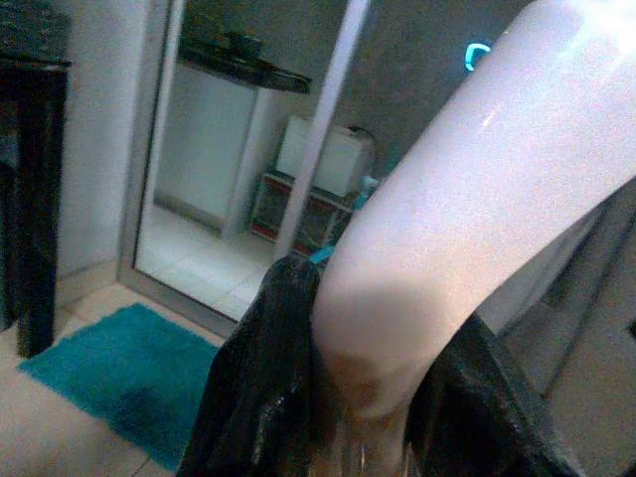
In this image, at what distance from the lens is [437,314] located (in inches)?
2.29

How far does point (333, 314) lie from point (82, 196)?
40.63 inches

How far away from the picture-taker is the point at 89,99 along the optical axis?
0.837 meters

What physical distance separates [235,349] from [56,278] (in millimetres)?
968

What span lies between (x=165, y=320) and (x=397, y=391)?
1088 mm

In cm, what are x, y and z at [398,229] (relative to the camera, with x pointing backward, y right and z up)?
(-5.8, 1.1, 0.1)

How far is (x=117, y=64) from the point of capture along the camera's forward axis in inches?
34.05

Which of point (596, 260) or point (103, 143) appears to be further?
point (103, 143)

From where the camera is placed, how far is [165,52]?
3.042 ft

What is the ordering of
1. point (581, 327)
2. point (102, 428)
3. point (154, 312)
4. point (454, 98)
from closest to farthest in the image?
point (454, 98) < point (581, 327) < point (102, 428) < point (154, 312)

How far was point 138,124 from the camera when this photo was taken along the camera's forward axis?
965 millimetres

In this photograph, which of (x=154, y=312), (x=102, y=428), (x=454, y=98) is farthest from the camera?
(x=154, y=312)

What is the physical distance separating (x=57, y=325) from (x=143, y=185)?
38.8cm

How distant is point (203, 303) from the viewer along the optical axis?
105.6 cm

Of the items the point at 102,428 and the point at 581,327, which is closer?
the point at 581,327

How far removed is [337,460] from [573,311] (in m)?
0.656

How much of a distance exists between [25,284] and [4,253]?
84mm

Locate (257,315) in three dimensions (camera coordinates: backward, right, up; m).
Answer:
(-0.065, -0.010, -0.013)

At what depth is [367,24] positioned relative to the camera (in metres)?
0.761

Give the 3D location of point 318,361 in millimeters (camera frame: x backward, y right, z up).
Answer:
(-64, 0, -20)

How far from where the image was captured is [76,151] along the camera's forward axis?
33.99 inches

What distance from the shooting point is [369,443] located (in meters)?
0.066

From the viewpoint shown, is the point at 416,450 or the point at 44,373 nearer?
the point at 416,450
